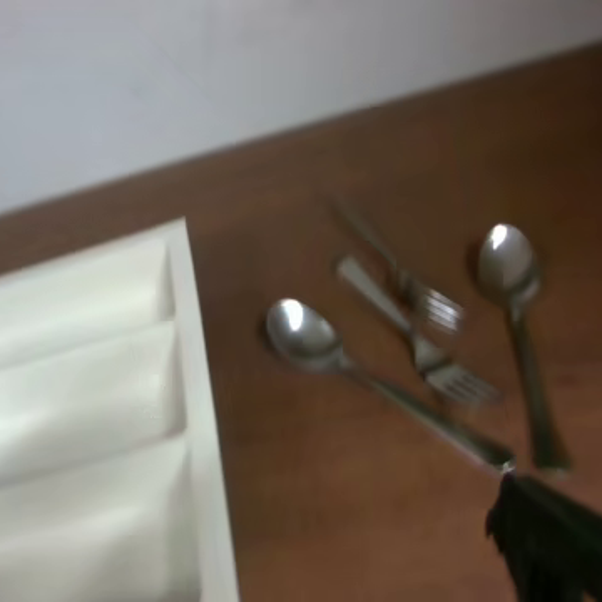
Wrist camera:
Aligning the TCP with the metal utensil located at (454, 382) requires a shift to the right.
The approach depth from the fingertips to the spoon located at (509, 270) is about 11.9 inches.
The left/right gap between the gripper fingers and the spoon located at (509, 270) measures 8.0 inches to the right.
The axial distance from the jaws to the metal utensil located at (454, 382) is 9.2 inches.
